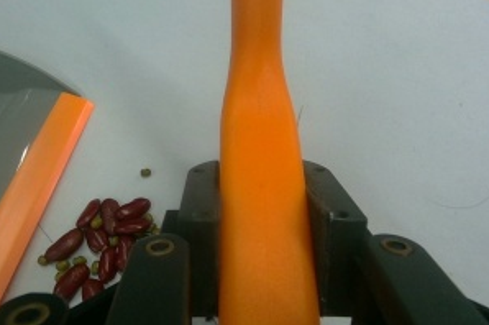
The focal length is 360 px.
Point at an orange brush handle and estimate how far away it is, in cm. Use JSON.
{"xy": [269, 307], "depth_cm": 7.4}
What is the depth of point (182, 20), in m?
0.221
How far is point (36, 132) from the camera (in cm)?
17.9
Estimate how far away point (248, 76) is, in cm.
11.2
